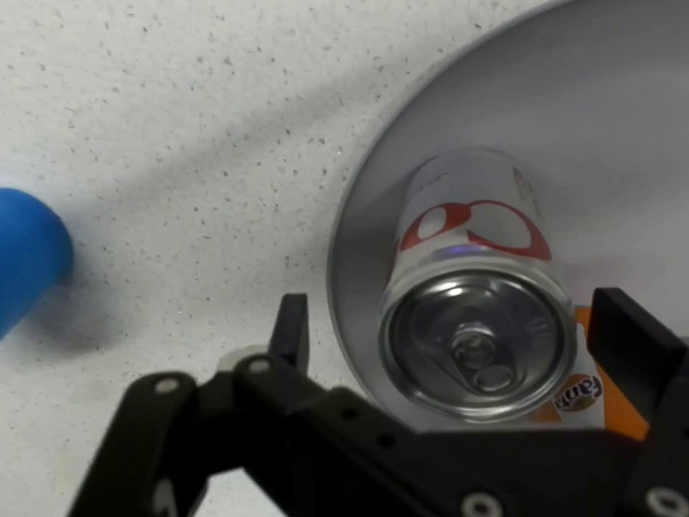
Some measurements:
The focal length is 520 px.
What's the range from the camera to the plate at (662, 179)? 0.217 metres
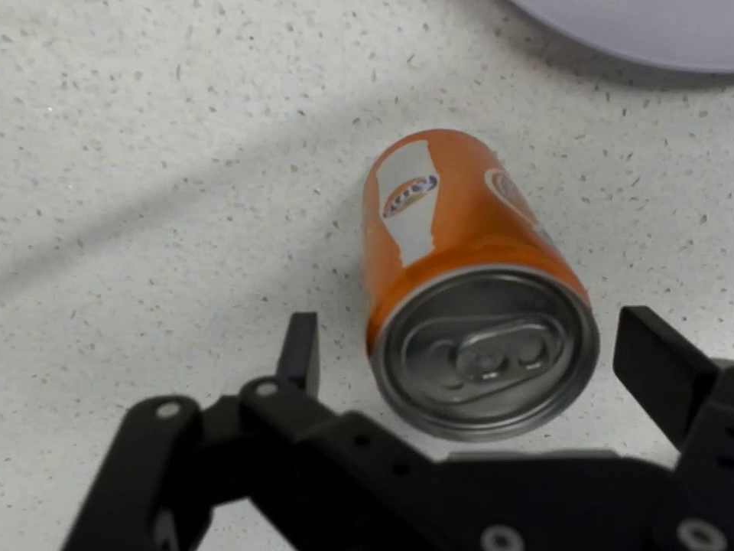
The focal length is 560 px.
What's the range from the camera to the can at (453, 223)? 0.142 metres
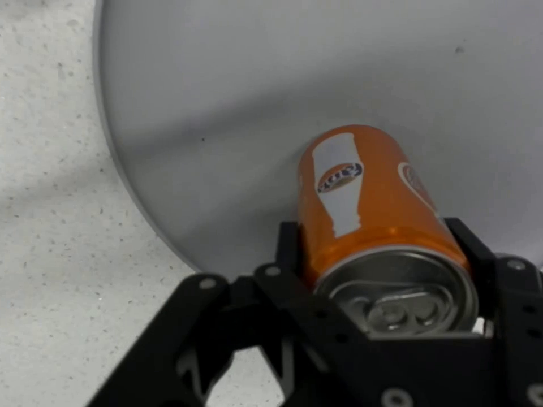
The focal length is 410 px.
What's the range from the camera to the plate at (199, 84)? 0.201 metres
